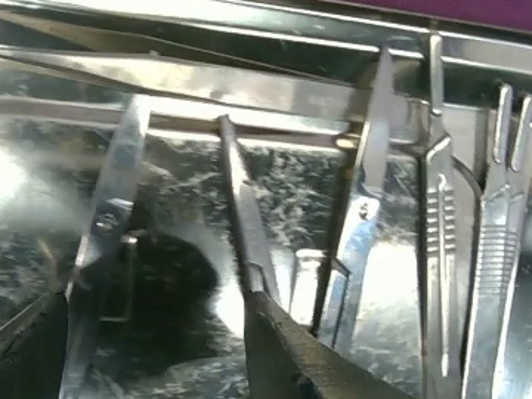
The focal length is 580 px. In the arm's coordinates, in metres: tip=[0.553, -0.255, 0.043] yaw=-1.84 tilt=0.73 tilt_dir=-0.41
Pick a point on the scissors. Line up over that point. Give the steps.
Scissors: pixel (114, 194)
Where the gripper would land: (151, 281)
Gap right in the image ≈ -0.010 m
Gap up in the image ≈ 0.025 m
Image right, in the arm's axes = (cos(yaw), sin(yaw)) = (cos(-1.84), sin(-1.84)) = (-0.266, -0.964)
Image up, in the arm's axes = (-sin(yaw), cos(yaw)) = (0.964, -0.266)
Move = gap right × image right + gap up × image up = -0.010 × (-0.266, -0.964) + 0.025 × (0.964, -0.266) = (0.027, 0.003) m
New position = tip + move = (0.553, -0.255) + (0.027, 0.003) = (0.580, -0.252) m
Length of the move = √(0.027² + 0.003²) = 0.027 m
Lined up before moving (within 0.02 m)? 0.027 ≥ 0.02, so no
